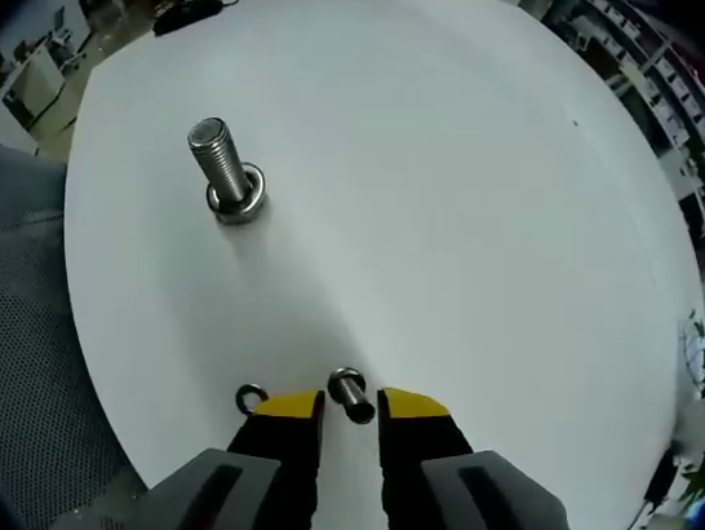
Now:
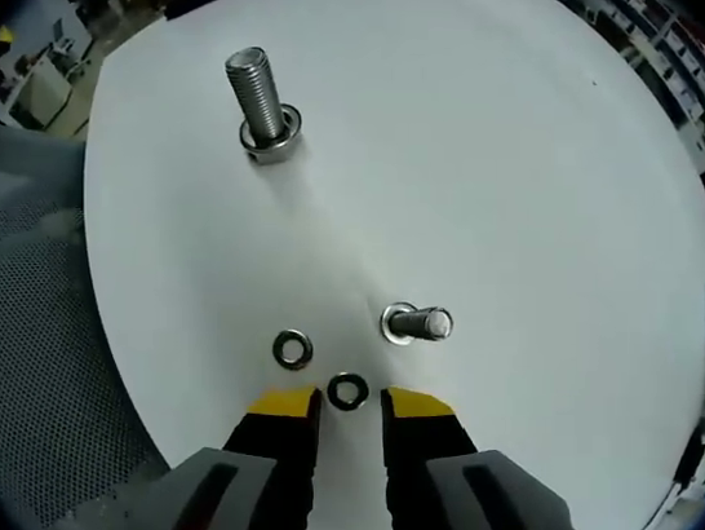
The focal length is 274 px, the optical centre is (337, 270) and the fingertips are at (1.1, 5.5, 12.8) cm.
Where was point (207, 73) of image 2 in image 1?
[186, 106]
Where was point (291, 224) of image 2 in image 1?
[258, 285]
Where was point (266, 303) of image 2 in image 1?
[233, 351]
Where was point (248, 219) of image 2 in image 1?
[215, 277]
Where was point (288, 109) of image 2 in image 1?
[253, 169]
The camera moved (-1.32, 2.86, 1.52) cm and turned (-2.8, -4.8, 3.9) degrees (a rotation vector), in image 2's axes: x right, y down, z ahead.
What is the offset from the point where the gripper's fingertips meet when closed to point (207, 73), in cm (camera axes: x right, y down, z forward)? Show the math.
Same point in image 1: (186, 106)
Lens distortion: too large to triangulate
Depth ~ 17.3 cm
Right of the camera ~ -11.5 cm
Down from the camera ~ -17.3 cm
Offset = (right, down, depth) - fingertips = (-11.5, -17.3, 17.3) - (1.1, 5.5, 12.8) = (-12.6, -22.8, 4.5) cm
Between the fingers? no
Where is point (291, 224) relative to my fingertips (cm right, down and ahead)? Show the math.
Same point in image 1: (258, 285)
Lens distortion: small
Corrected for the turn = (258, 285) rotated by (2.8, 4.8, -3.9) degrees = (283, 276)
Disparity in y = 276 - 224 = 52 px
Pixels from centre = 276 - 270 = 6 px
Depth = (focal length * move down - pixels from centre * move ahead) / disparity = (274 * 2.86 - 6 * 1.52) / 52 = (783.64 - 9.12) / 52 = 774.52 / 52 = 14.9 cm
Right of the camera = (x - centre x) * depth / focal length = (291 - 337) * 14.9 / 274 = -2.5 cm
Down from the camera = (y - centre y) * depth / focal length = (224 - 270) * 14.9 / 274 = -2.5 cm
Offset = (right, down, depth) - fingertips = (-2.5, -2.5, 14.9) - (1.1, 5.5, 12.8) = (-3.6, -8.0, 2.1) cm
Between the fingers? no
